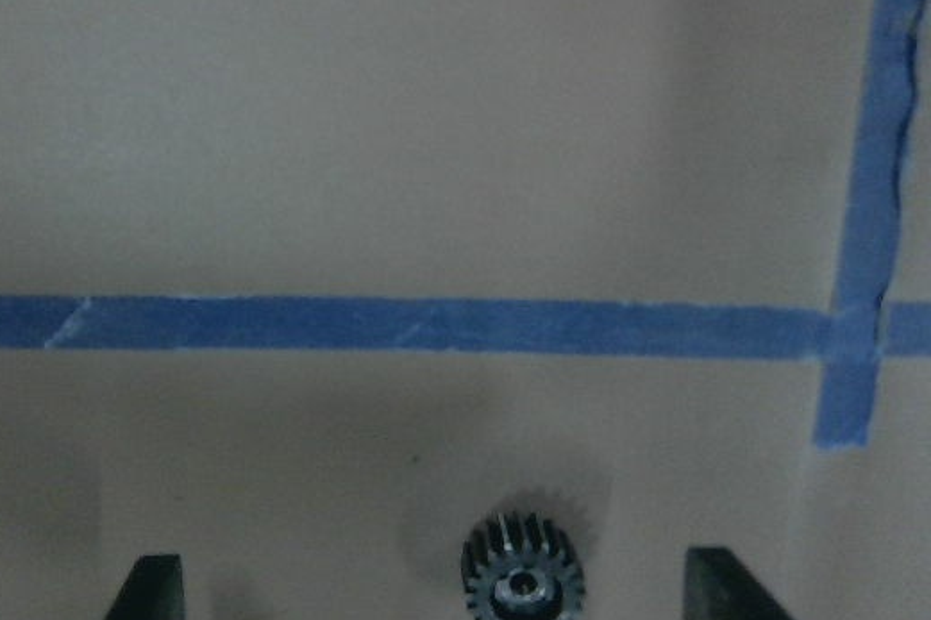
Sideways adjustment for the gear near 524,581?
Right 0.7 in.

